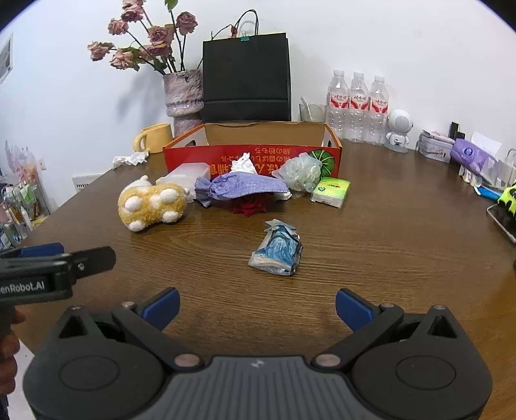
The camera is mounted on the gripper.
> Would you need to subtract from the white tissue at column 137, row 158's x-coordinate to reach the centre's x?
No.
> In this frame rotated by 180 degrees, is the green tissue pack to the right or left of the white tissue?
Left.
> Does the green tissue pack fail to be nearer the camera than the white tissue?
No.
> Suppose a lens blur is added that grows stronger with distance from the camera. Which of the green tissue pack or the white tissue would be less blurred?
The green tissue pack.
